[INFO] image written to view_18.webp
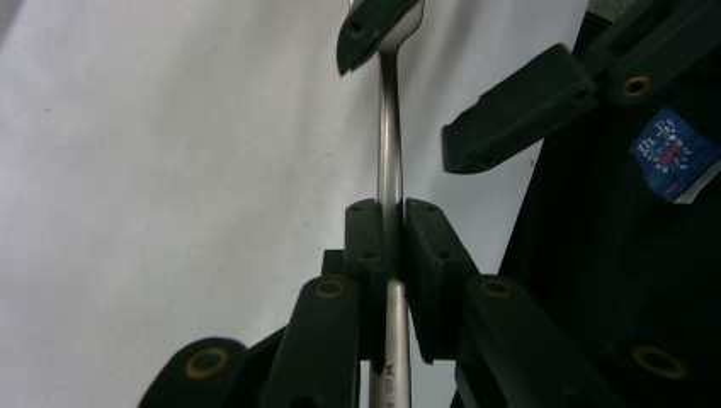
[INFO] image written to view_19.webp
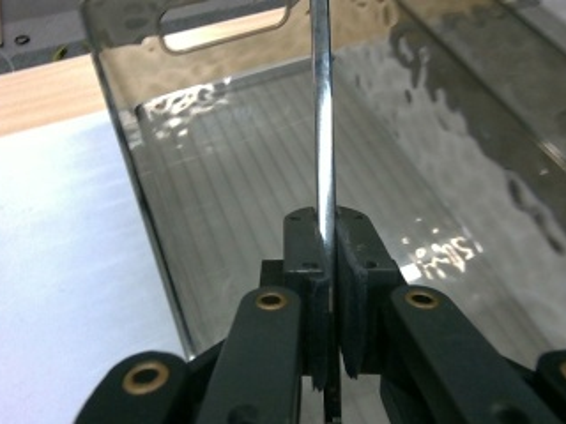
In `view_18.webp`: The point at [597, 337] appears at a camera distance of 0.205 m.
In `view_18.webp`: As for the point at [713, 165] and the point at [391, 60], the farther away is the point at [713, 165].
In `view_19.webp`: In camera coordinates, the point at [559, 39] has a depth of 0.300 m.
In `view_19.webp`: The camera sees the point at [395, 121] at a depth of 0.237 m.
